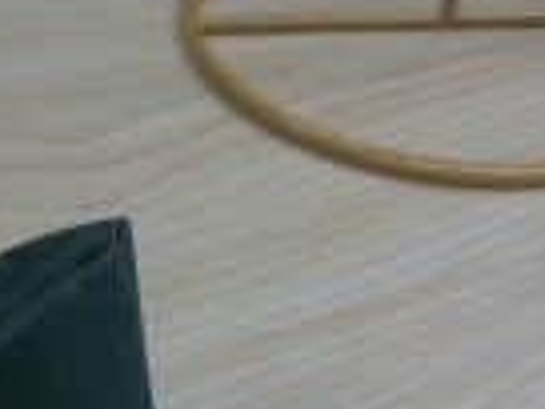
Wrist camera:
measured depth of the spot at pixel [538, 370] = 16.7 centimeters
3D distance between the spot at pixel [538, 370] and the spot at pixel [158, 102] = 12.2 centimeters
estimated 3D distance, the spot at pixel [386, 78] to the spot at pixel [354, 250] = 7.2 centimeters
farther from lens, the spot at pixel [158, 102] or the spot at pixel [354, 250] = The spot at pixel [158, 102]
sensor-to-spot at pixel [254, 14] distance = 27.2 centimeters
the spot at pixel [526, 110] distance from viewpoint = 23.8 centimeters
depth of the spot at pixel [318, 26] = 26.7 centimeters
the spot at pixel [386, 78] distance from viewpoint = 24.8 centimeters
